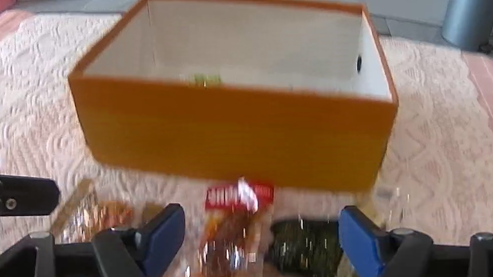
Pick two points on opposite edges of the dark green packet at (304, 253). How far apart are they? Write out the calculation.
Actual size ~ 6.0 cm
Edge pixels: (268, 246), (341, 260)
Apparent size = sqrt((341 - 268)**2 + (260 - 246)**2) = 74 px
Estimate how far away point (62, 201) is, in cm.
32.8
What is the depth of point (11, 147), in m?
0.38
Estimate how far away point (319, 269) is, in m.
0.27
